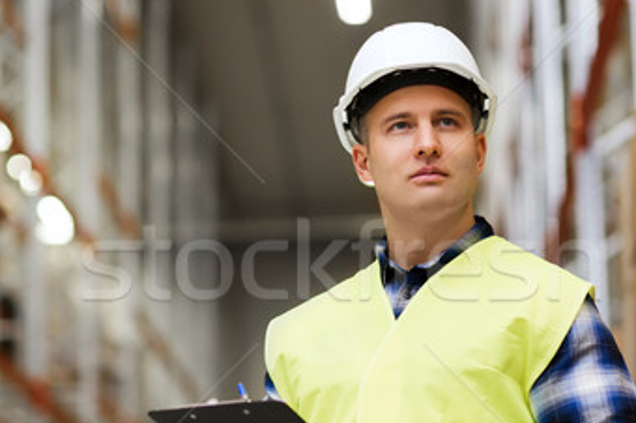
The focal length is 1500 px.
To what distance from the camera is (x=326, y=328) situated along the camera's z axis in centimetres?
296

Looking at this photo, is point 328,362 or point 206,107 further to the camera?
point 206,107

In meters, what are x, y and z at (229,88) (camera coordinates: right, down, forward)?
(-1.41, -1.95, 23.95)

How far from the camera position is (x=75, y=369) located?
18.1 meters

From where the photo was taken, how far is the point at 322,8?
21062mm

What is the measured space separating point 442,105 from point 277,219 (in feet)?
84.7

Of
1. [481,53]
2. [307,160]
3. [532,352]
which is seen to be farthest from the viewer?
[307,160]

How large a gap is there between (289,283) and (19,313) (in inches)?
583

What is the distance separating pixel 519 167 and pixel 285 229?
1384 cm

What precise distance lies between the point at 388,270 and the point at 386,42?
1.53 feet

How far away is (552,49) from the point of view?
9879 millimetres

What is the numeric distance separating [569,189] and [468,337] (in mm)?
7739

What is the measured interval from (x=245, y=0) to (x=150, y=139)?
2.51m

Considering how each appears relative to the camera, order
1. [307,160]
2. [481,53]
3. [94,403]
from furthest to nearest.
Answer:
[307,160]
[481,53]
[94,403]

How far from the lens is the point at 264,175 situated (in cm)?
2679

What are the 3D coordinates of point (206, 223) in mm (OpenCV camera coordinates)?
(-1883, 207, 25382)

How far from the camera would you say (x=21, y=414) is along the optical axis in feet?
56.8

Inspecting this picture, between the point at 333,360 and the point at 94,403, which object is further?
the point at 94,403

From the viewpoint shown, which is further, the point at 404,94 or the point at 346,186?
the point at 346,186

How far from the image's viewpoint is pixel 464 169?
2971mm

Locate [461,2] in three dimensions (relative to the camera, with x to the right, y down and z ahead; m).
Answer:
(2.09, -3.04, 21.93)

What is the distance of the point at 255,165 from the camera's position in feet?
86.6

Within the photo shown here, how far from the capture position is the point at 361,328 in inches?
115
